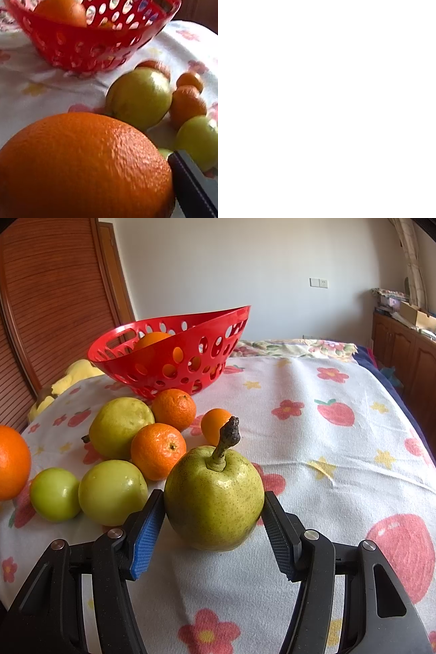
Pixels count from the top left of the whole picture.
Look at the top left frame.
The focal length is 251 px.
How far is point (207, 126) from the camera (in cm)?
19.5
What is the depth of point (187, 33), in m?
0.477
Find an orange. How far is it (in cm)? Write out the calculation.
Position in the image: (63, 9)
Edges: (38, 3), (86, 13)
Size in pixels = sqrt((86 - 38)^2 + (13 - 3)^2) = 49 px
True size: about 6.6 cm
Depth = focal length * true size / size in pixels = 251 * 6.6 / 49 = 33.8 cm
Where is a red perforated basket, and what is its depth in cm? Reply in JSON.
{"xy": [88, 42], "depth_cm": 25.7}
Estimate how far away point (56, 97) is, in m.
0.282
